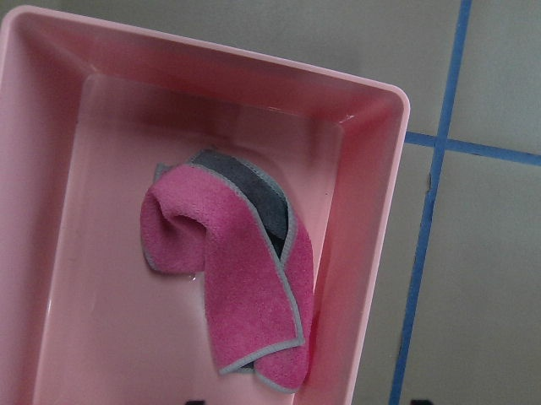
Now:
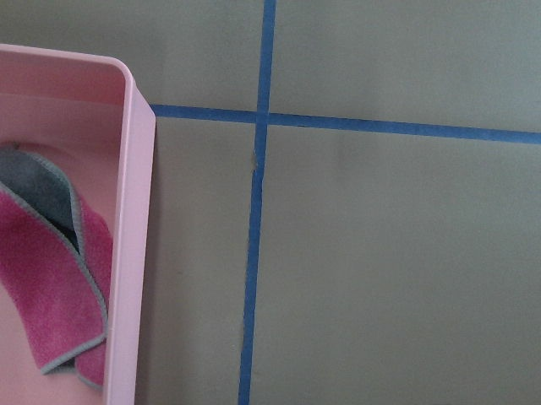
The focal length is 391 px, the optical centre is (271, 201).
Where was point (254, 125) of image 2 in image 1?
[432, 148]
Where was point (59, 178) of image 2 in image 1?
[267, 186]
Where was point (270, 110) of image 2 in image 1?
[449, 136]
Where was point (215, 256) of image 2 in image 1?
[384, 270]
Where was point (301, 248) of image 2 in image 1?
[462, 269]
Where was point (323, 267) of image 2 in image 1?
[480, 288]
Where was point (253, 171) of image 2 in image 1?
[428, 193]
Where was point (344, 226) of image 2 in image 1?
[503, 251]
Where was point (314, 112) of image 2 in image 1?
[488, 142]
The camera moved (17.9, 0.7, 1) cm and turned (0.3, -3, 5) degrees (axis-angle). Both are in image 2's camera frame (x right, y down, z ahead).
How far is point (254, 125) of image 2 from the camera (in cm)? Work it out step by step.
Same point in image 1: (432, 148)
Lens distortion: small
With the camera's turn undone = (432, 148) rotated by (-0.3, 3, -5) degrees = (451, 134)
Shift in x = 451 - 254 = 197 px
Pixels from centre = 451 - 271 = 180 px
Depth = (focal length * move right - pixels from centre * move ahead) / shift = (391 * 17.9 - 180 * 1) / 197 = (6998.9 - 180) / 197 = 6818.9 / 197 = 34.6 cm
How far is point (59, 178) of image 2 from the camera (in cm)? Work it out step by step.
Same point in image 1: (267, 186)
Lens distortion: small
With the camera's turn undone = (267, 186) rotated by (-0.3, 3, -5) degrees = (286, 188)
Shift in x = 286 - 59 = 227 px
Pixels from centre = 286 - 271 = 15 px
Depth = (focal length * move right - pixels from centre * move ahead) / shift = (391 * 17.9 - 15 * 1) / 227 = (6998.9 - 15) / 227 = 6983.9 / 227 = 30.8 cm
